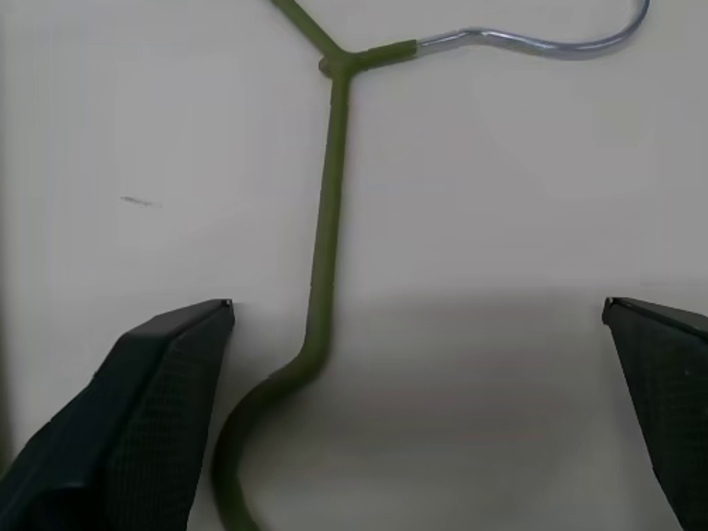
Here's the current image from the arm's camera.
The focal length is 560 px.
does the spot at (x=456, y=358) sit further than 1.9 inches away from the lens yes
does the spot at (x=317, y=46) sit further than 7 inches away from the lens no
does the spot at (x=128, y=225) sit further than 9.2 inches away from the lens no
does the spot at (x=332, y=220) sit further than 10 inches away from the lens no
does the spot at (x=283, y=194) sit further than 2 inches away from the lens yes
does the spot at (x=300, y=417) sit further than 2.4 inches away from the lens yes
